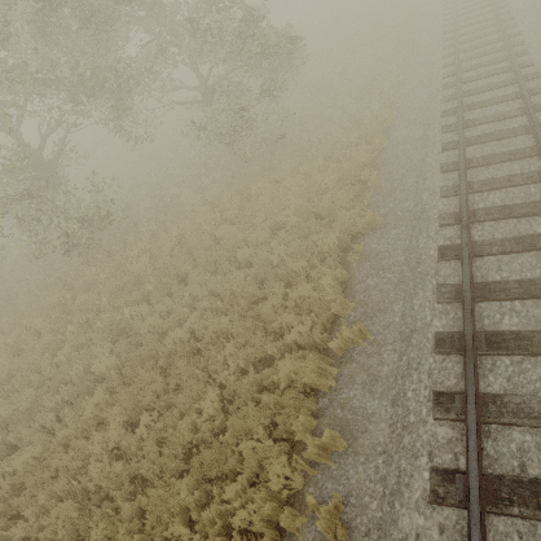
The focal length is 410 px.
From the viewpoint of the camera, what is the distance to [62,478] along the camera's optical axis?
7.38 metres

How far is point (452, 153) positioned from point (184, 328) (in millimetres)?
7635

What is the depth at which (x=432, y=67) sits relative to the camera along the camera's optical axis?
15.1 metres

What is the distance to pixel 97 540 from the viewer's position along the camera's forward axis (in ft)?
22.1

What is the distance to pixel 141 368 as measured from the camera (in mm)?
9202

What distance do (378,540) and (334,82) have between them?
18.3m

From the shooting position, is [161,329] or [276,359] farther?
[161,329]

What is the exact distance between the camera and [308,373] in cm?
684

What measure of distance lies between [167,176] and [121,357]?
1019cm

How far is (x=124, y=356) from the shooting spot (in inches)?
385

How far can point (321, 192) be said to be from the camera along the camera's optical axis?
12.0 meters

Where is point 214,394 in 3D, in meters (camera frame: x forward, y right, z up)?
(7.32, -0.99, -2.18)

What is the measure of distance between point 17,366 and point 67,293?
2.73 meters

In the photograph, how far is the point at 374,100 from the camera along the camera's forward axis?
601 inches

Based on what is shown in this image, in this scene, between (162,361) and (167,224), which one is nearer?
(162,361)

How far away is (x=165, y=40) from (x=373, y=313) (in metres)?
12.2

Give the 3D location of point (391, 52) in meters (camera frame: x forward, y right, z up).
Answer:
(19.23, 5.64, 10.17)

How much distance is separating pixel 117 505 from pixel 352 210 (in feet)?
25.2

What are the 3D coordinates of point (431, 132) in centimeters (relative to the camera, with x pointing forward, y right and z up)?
(1137, 443, 380)

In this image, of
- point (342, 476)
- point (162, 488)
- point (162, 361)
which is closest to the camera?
point (342, 476)

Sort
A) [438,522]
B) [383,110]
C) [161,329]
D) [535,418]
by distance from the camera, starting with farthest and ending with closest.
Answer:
[383,110]
[161,329]
[535,418]
[438,522]

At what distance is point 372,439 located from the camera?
18.6 ft

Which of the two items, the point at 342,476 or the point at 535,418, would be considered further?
the point at 342,476
